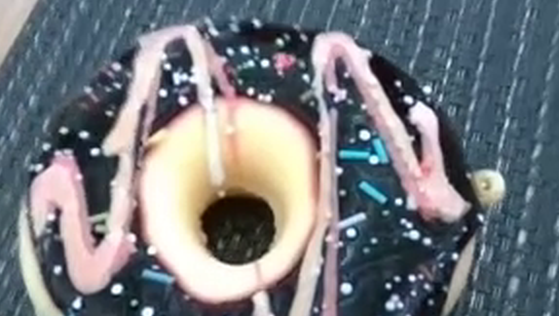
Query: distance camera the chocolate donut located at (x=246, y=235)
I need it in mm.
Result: 111 mm.
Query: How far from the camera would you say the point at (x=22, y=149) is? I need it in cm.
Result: 14.4 cm.
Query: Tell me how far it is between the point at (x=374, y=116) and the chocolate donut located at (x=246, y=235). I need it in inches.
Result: 1.2 in.
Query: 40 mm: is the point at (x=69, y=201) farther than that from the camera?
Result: Yes.
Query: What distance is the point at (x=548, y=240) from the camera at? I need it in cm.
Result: 13.2 cm.
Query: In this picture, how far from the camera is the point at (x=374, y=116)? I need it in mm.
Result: 112 mm.
